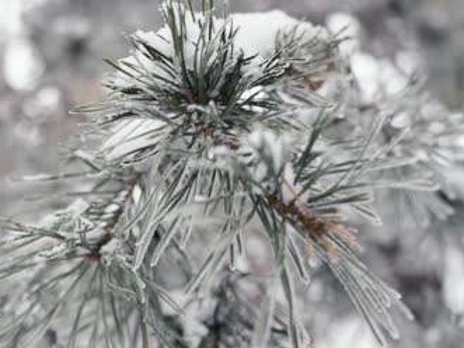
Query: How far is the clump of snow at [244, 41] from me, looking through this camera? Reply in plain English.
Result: About 34.7cm from the camera.
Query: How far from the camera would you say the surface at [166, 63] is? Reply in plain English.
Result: Looks like 31.4cm.
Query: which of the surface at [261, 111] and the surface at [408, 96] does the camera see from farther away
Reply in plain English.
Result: Farther: the surface at [408, 96]
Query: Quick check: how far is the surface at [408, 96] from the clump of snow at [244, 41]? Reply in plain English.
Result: My estimate is 13.0cm.
